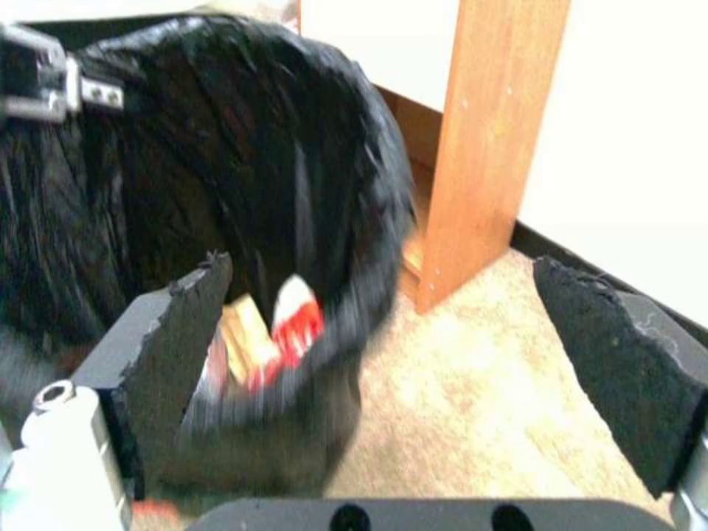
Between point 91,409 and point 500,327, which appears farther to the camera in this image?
point 500,327

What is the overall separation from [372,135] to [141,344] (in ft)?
0.708

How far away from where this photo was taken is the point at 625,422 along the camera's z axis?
84mm

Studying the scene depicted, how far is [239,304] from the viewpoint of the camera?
0.377 meters

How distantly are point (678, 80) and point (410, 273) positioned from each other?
1.524ft

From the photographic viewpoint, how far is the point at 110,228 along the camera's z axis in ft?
0.990

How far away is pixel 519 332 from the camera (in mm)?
636

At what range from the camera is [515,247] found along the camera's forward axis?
82.2 centimetres

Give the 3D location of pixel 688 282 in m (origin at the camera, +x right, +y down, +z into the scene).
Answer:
(0.564, 0.016, 0.598)

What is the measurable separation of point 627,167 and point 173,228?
71.5 cm

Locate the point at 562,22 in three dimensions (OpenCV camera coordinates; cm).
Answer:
(36.4, -32.3, 61.8)

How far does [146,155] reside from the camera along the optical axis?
1.005 feet

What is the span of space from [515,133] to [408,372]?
38.0 cm

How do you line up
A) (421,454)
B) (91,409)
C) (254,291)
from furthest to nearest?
(421,454)
(254,291)
(91,409)

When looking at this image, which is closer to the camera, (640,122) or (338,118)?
(338,118)

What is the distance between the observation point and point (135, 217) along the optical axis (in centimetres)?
31.5

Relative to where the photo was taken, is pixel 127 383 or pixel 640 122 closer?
pixel 127 383

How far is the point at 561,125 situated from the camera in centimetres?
68.1

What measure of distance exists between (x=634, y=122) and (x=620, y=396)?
26.98 inches

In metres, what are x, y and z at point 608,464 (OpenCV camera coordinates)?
(0.340, 0.196, 0.474)

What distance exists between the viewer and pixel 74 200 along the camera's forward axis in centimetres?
27.8

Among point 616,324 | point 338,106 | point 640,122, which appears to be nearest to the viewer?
point 616,324

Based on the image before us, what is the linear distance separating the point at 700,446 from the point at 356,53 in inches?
23.81
